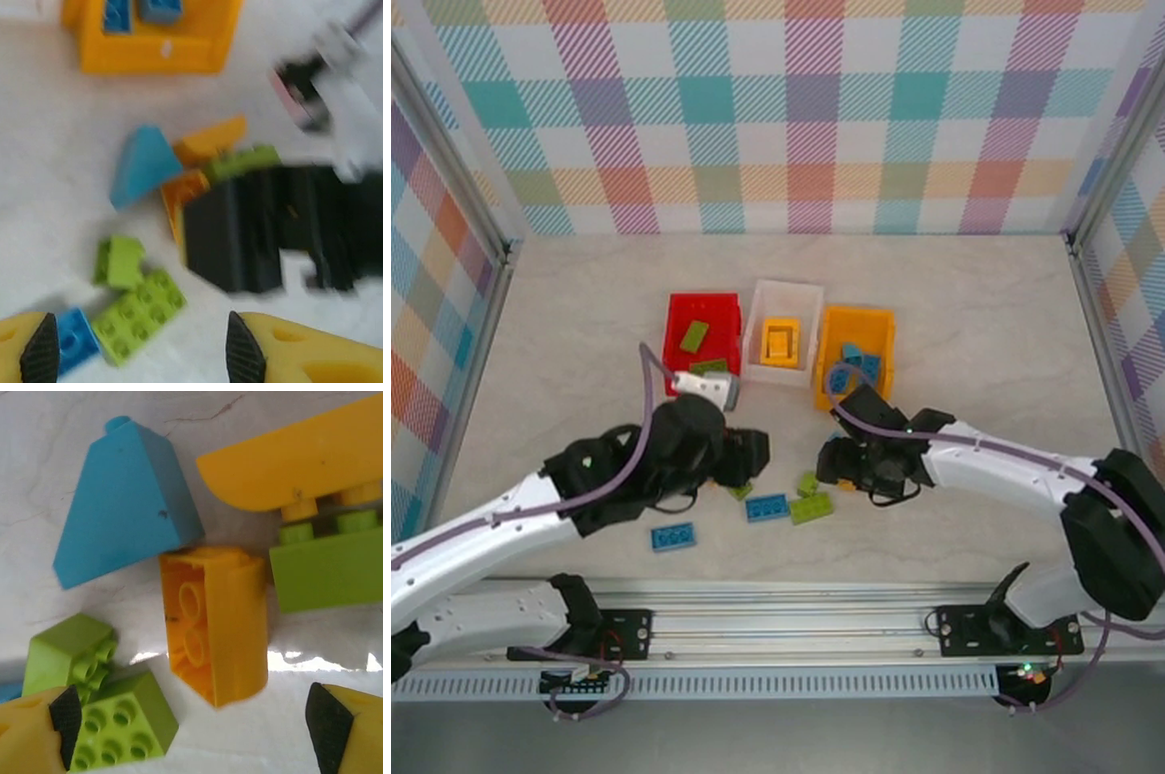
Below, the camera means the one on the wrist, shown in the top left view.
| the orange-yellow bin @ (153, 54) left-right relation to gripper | right |
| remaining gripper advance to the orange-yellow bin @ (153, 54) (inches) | 10.5 |
